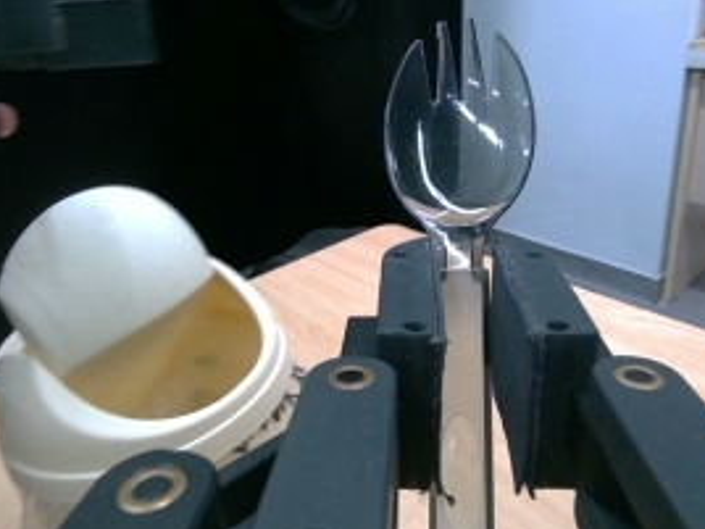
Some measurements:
Prompt: Give the pixel coordinates of a cream bin. Answer in JSON.
Response: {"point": [140, 380]}

Prompt: I'm checking: the surface at (551, 211) further than 300 centimeters from the camera? Answer in JSON.
Response: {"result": false}

